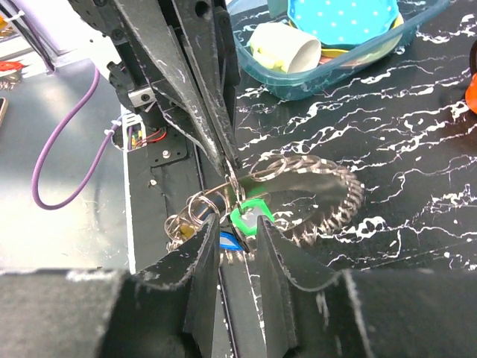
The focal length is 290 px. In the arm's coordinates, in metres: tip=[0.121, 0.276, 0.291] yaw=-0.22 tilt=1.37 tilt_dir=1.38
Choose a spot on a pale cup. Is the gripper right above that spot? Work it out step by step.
Pale cup: at (283, 45)
Spot straight below the gripper: (273, 294)
Gap right in the image ≈ 0.044 m
Gap up in the image ≈ 0.365 m
Image right, in the arm's axes = (cos(yaw), sin(yaw)) = (cos(-0.22), sin(-0.22)) = (0.976, -0.218)
Image up, in the arm's axes = (-sin(yaw), cos(yaw)) = (0.218, 0.976)
Move = gap right × image right + gap up × image up = 0.044 × (0.976, -0.218) + 0.365 × (0.218, 0.976) = (0.123, 0.347) m
Goal = tip + move = (0.121, 0.276) + (0.123, 0.347) = (0.244, 0.623) m
Length of the move = √(0.123² + 0.347²) = 0.368 m
Lined up (within 0.02 m)? 0.368 ≥ 0.02, so no
